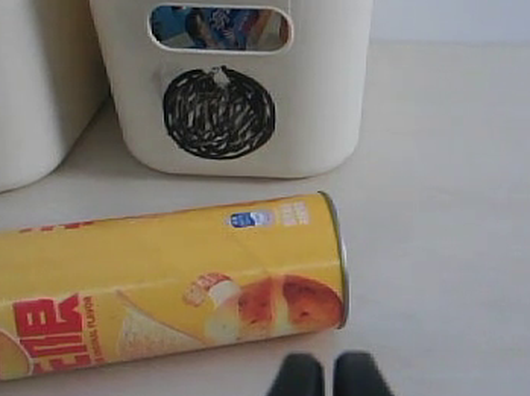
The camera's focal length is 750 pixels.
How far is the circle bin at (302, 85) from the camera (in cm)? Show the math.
Actual size ≈ 15.7 cm
Opposite edges: (96, 25), (369, 25)
Apparent size = 369 - 96 = 273 px
Distance = focal length × actual size / apparent size = 750 × 15.7 / 273 = 43.1 cm
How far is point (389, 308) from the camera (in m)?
0.387
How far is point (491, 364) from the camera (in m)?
0.356
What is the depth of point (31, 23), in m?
0.427
